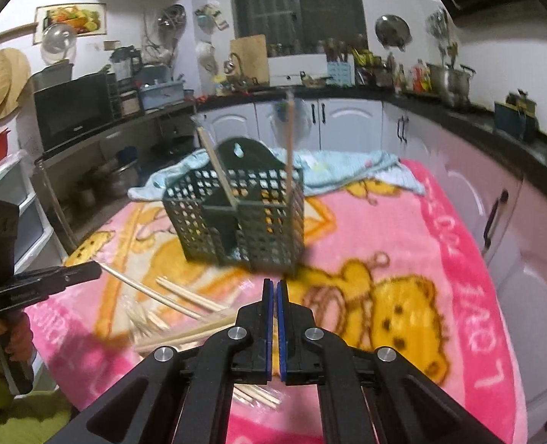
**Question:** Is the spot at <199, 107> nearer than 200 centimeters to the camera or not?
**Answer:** yes

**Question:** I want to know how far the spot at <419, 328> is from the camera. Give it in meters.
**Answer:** 0.199

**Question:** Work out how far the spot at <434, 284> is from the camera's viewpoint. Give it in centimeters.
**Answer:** 24.0

